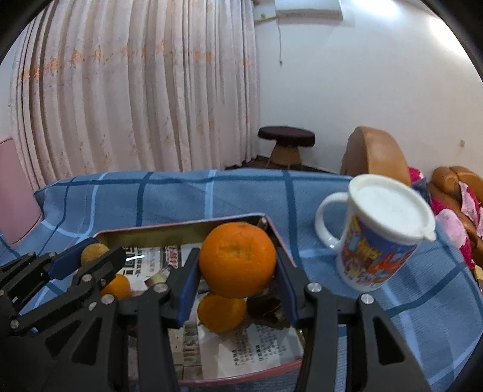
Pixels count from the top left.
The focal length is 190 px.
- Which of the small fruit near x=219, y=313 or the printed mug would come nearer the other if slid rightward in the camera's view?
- The small fruit.
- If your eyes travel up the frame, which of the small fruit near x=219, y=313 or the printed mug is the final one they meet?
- The printed mug.
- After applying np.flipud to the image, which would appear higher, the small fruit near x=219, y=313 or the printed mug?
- The small fruit.
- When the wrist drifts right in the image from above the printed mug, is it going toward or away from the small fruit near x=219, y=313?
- Away from.
